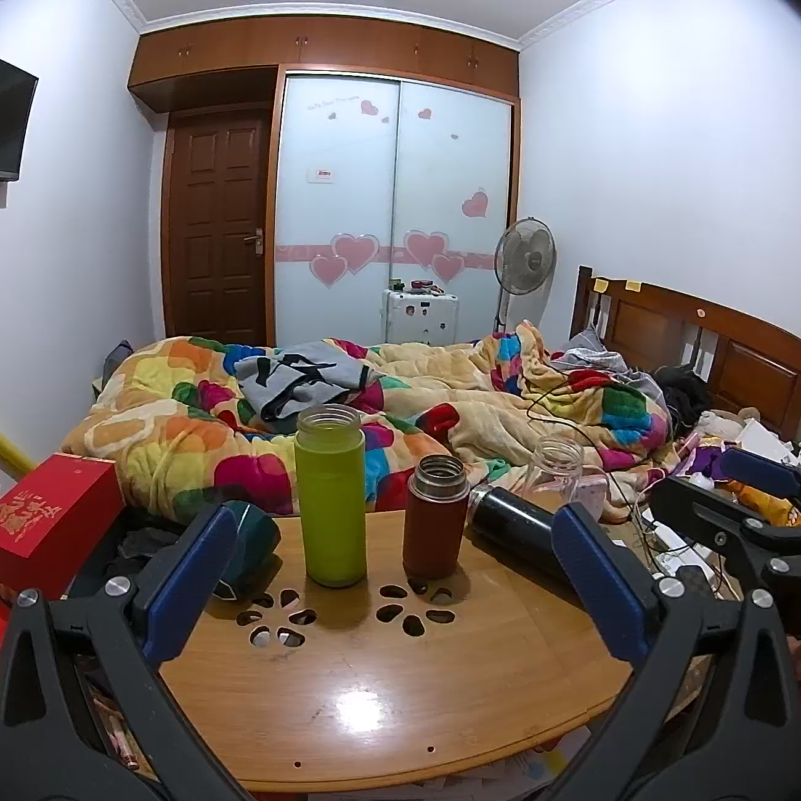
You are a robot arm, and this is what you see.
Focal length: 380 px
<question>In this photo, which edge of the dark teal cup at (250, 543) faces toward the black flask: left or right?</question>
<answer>right</answer>
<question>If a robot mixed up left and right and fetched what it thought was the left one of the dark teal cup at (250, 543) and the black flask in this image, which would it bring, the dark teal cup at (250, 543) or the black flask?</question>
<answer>the black flask</answer>
